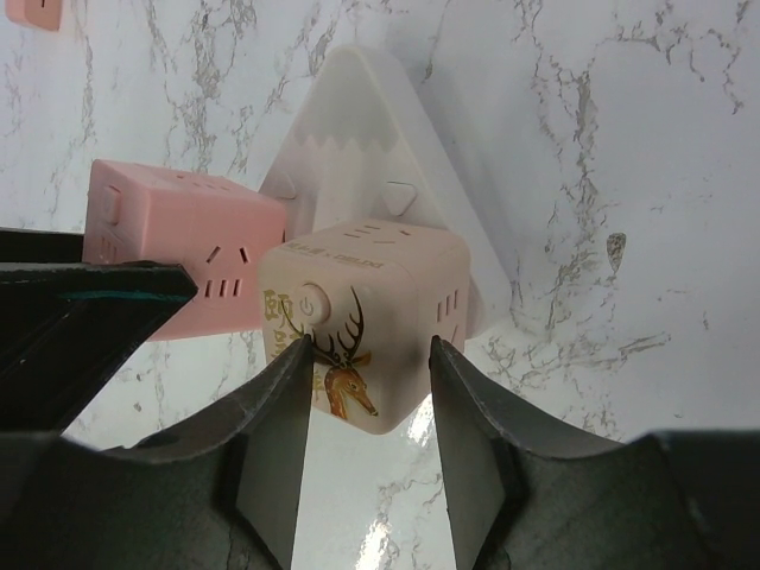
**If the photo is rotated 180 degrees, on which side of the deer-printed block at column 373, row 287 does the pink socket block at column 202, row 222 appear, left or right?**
right

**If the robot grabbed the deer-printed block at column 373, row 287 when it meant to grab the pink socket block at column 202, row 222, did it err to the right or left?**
right

